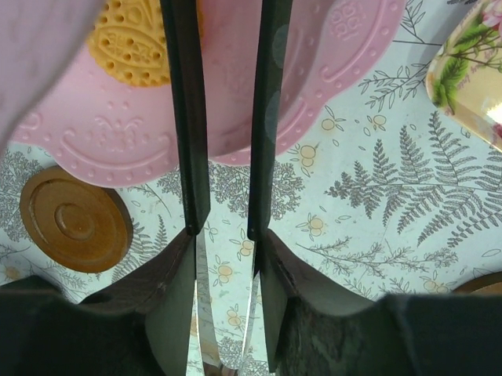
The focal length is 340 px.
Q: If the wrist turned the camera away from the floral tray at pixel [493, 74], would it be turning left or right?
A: Left
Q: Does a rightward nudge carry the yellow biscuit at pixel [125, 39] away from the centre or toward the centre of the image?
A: Toward the centre
